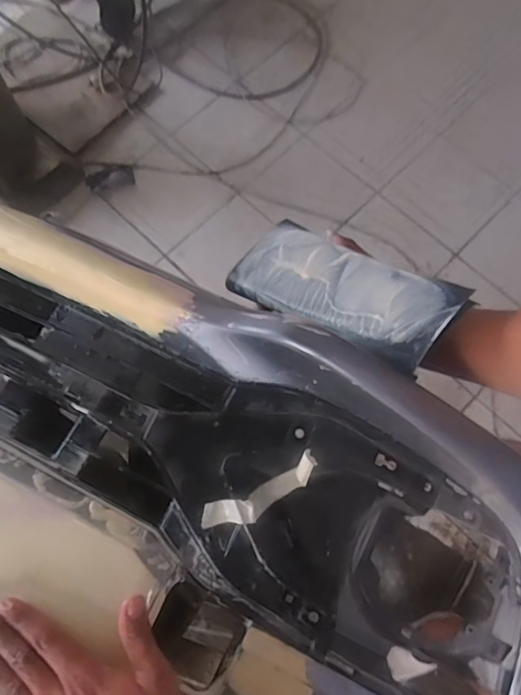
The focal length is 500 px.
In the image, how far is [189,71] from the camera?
1847 mm

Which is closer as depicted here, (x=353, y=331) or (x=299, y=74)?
(x=353, y=331)

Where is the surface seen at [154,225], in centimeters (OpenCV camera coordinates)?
(-33.6, -37.5, 159.1)

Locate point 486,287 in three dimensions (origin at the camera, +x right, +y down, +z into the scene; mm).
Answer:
(687, -175, 1557)

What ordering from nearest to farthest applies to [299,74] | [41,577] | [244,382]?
[41,577] → [244,382] → [299,74]

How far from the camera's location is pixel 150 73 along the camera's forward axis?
1.783m

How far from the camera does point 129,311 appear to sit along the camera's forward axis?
44.0 cm

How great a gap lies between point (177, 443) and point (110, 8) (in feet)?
6.433

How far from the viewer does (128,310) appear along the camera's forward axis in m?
0.439

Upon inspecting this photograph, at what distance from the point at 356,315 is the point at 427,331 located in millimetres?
67

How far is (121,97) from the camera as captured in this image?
66.37 inches

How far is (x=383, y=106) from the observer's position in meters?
1.846

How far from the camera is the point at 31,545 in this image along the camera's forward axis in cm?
37.1

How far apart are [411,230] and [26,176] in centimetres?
121.9

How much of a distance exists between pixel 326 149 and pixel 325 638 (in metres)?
1.561

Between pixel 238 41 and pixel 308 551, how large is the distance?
6.316 feet

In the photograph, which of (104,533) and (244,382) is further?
(244,382)

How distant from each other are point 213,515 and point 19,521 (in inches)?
5.98

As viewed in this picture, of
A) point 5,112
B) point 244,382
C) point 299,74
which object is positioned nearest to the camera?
point 244,382

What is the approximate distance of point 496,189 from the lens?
1710mm

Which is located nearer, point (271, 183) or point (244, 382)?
point (244, 382)

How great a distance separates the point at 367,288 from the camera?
19.08 inches

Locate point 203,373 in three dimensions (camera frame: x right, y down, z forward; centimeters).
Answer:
(-5.2, 2.6, 44.8)
